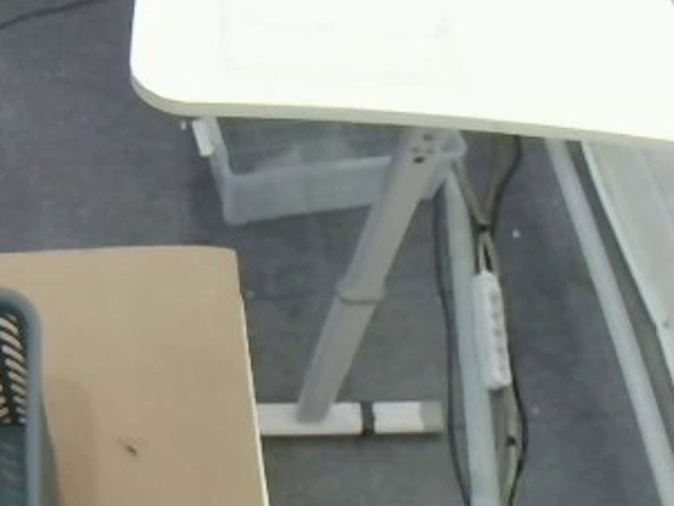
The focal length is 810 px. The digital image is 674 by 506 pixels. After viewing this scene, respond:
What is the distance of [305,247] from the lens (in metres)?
1.692

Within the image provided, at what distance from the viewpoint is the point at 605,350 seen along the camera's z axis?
5.473 feet

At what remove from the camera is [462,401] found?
5.063ft

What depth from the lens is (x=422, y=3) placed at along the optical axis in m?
0.768

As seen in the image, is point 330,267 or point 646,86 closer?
point 646,86

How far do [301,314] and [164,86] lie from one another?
3.293 feet

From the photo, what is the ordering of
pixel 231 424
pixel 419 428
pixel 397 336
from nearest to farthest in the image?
pixel 231 424 → pixel 419 428 → pixel 397 336

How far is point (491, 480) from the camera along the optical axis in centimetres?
144.8

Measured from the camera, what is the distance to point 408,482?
4.672ft

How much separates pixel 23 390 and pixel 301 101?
33.4cm

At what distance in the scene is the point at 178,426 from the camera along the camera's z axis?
0.461m

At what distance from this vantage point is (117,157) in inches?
68.45

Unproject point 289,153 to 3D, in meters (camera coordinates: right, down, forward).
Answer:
(-0.102, -0.214, 1.743)

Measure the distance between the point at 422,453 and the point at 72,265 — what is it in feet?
3.502

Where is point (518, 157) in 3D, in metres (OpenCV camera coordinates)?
(0.439, -0.240, 1.971)

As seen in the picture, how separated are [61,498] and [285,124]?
1431mm

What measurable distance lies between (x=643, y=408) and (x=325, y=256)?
73.0cm

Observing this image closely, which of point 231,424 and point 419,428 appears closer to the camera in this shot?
point 231,424

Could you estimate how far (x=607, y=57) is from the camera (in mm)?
780

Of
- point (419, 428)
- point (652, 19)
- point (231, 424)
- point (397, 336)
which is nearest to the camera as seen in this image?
point (231, 424)

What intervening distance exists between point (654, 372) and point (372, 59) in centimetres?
120.0

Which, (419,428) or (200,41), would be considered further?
(419,428)

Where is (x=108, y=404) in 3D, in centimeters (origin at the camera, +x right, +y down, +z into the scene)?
(-13.5, 8.5, 46.2)
